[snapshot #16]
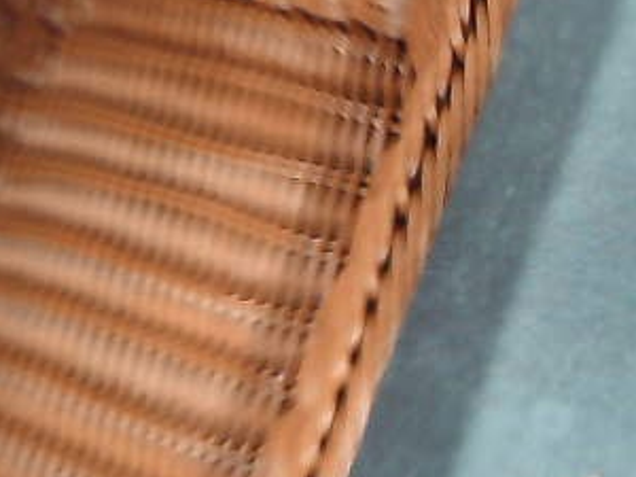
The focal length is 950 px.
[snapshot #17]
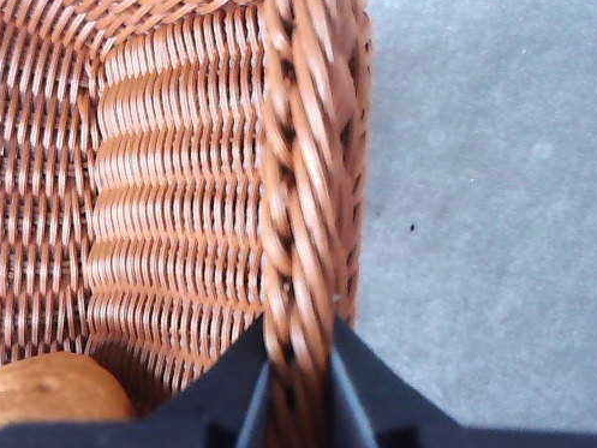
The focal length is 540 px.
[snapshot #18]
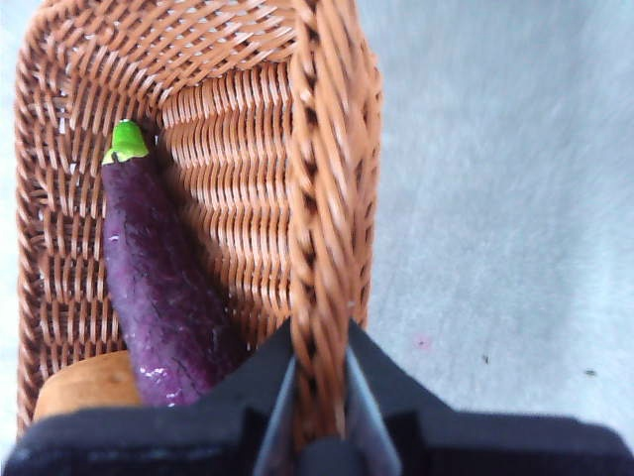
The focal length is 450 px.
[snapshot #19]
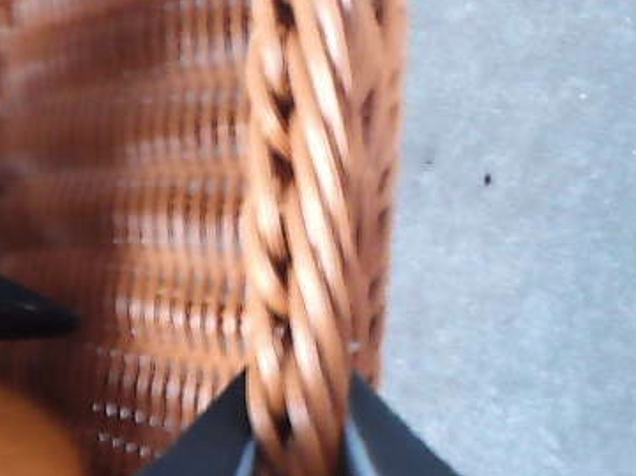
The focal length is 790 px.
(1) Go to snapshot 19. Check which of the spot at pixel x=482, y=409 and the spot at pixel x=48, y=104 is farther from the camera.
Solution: the spot at pixel x=482, y=409
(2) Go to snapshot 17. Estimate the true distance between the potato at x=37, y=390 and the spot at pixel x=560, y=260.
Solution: 25.2 centimeters
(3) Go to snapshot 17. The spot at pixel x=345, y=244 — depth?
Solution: 12.7 centimeters
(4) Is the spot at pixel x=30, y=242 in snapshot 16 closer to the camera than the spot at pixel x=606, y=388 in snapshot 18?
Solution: nope
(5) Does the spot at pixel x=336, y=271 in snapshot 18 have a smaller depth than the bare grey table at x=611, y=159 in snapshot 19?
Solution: yep
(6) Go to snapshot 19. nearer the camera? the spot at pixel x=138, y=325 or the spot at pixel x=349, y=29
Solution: the spot at pixel x=349, y=29
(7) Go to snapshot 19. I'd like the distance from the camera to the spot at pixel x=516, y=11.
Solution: 30.7 centimeters
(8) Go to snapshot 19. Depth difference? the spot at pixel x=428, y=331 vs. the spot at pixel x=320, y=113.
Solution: 19.3 centimeters
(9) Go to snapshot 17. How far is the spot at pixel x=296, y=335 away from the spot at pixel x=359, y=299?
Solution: 23.9 centimeters
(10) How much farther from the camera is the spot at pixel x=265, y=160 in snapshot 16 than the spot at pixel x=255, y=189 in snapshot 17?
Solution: 12.2 centimeters
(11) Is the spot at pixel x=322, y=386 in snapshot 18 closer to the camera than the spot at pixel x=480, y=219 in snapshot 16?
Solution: yep
